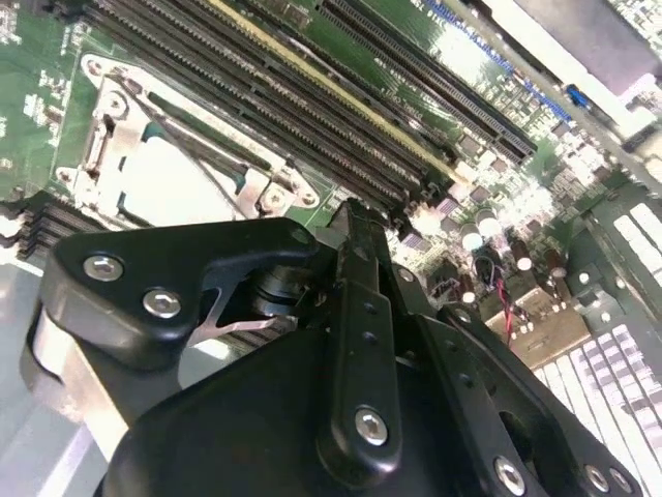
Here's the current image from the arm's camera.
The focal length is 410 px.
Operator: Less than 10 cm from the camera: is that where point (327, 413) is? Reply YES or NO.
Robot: YES.
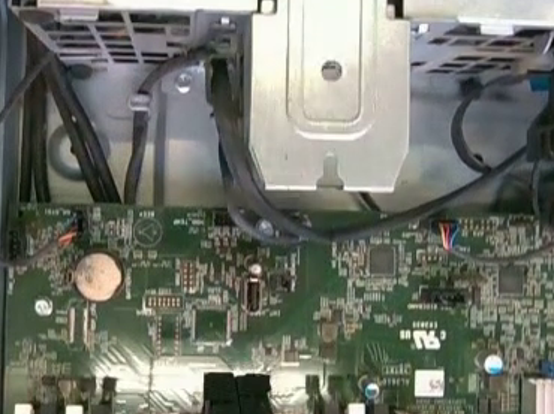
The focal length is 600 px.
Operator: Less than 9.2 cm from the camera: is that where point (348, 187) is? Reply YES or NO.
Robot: NO.
